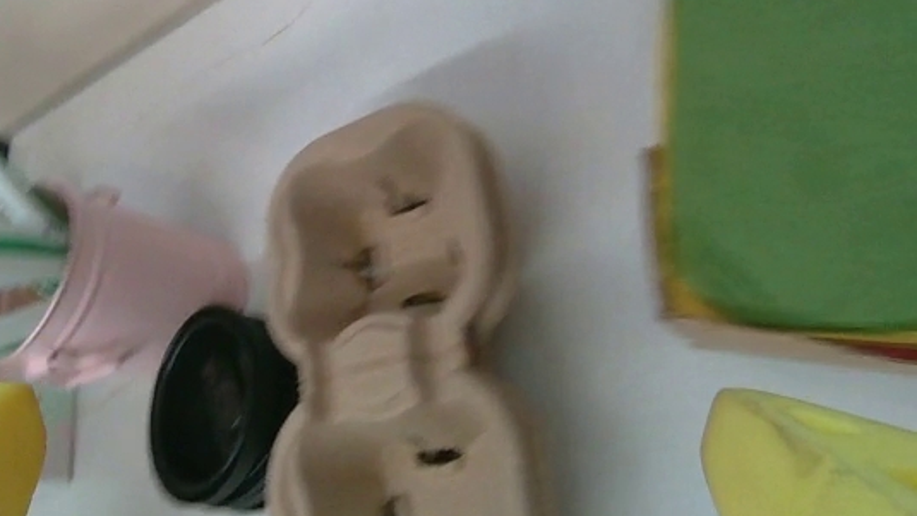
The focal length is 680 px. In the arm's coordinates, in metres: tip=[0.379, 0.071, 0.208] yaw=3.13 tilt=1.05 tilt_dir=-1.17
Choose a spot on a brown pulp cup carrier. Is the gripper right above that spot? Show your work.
Brown pulp cup carrier: pixel (405, 487)
Going straight down, the gripper lands at: (688, 467)
Gap right in the picture ≈ -0.103 m
Gap up in the picture ≈ -0.006 m
Picture right, in the arm's axes = (cos(yaw), sin(yaw)) = (cos(3.13), sin(3.13)) = (-1.000, 0.012)
Picture up, in the arm's axes = (-sin(yaw), cos(yaw)) = (-0.012, -1.000)
Move = gap right × picture right + gap up × picture up = -0.103 × (-1.000, 0.012) + (-0.006) × (-0.012, -1.000) = (0.103, 0.005) m
Goal = tip + move = (0.379, 0.071) + (0.103, 0.005) = (0.482, 0.076) m
Length of the move = √(0.103² + 0.005²) = 0.103 m
Lined up (within 0.02 m)? 0.103 ≥ 0.02, so no
